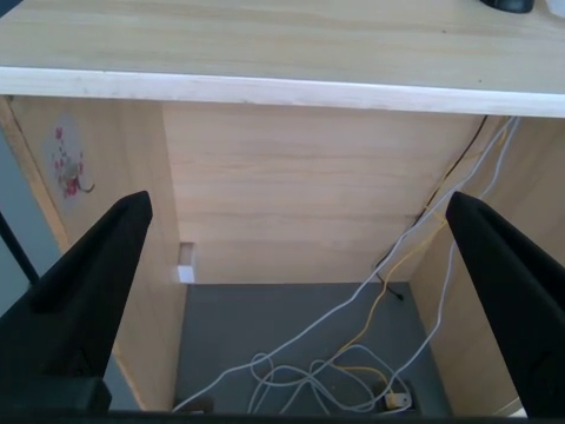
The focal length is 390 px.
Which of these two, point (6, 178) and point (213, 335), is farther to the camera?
point (6, 178)

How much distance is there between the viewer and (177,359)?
1053mm

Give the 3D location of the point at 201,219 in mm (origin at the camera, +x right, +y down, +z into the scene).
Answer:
(-214, 23, 1025)

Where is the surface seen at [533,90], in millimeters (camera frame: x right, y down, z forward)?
(164, -80, 256)

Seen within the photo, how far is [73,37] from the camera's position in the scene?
0.846 feet

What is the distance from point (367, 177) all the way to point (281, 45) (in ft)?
2.406

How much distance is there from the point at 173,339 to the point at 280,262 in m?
0.383

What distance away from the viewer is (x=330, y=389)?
1.064 metres

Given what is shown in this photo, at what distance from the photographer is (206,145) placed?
863 millimetres

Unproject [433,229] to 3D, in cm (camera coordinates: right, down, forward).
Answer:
(43.8, 5.1, 112.6)

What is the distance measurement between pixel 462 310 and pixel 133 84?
1036 millimetres

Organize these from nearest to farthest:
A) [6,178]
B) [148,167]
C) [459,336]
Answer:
[148,167] < [459,336] < [6,178]

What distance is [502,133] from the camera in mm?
860

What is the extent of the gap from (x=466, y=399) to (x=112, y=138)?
1.052 metres

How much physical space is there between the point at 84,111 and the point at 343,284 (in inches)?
40.26

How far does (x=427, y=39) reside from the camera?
12.05 inches

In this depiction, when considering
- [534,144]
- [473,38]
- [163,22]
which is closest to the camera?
[163,22]

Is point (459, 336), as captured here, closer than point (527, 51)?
No

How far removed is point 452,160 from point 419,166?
0.262 ft

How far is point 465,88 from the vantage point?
249mm

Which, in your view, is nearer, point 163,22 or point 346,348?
point 163,22

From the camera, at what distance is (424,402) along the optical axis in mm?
1078

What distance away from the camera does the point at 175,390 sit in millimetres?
1018
